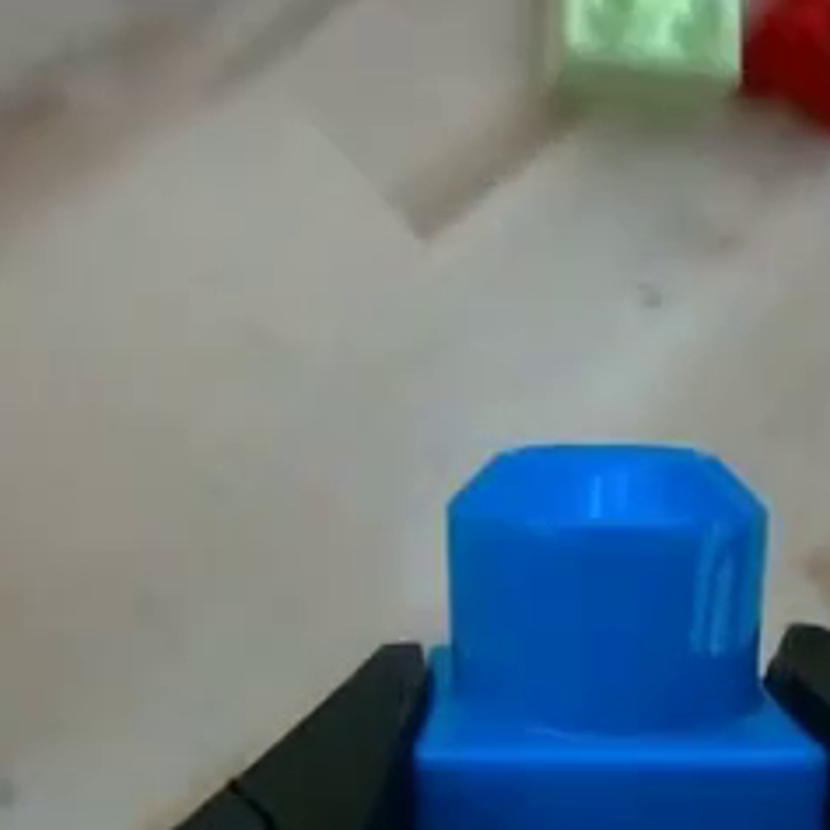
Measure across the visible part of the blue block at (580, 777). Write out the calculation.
Real size ≈ 2.9 cm
Edge pixels: (417, 774), (823, 783)
Size in the image = sqrt((823 - 417)^2 + (783 - 774)^2) = 406 px
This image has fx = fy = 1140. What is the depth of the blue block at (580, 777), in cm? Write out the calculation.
Depth = focal length * real size / size in the image = 1140 * 2.9 / 406 = 8.1 cm
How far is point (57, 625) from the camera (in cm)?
18.4
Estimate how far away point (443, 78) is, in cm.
20.7
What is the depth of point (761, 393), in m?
0.21
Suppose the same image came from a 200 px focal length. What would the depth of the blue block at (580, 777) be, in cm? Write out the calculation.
Depth = focal length * real size / size in the image = 200 * 2.9 / 406 = 1.4 cm
